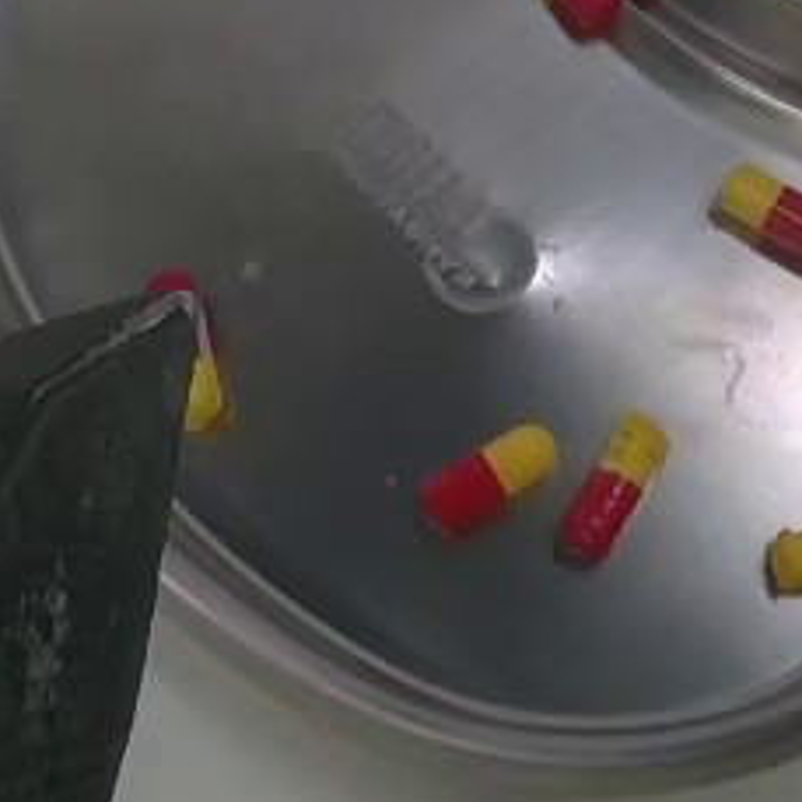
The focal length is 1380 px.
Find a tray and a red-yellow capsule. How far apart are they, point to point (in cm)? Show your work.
Tray: pixel (208, 15), depth ≈ 20.4 cm
Red-yellow capsule: pixel (471, 488), depth ≈ 17.3 cm
Gap across the image ≈ 7.6 cm
Depth gap = 20.4 - 17.3 = 3.1 cm
Distance = √(gap across the image² + depth gap²) = √(7.6² + 3.1²) = 8.2 cm
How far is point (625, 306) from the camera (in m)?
0.185
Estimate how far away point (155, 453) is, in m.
0.090
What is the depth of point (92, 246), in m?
0.189
